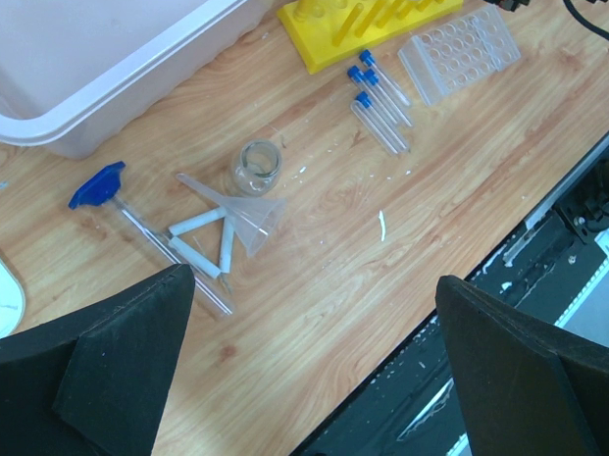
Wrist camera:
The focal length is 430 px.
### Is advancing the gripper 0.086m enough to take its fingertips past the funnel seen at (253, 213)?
No

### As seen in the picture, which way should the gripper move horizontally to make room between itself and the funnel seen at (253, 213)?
right

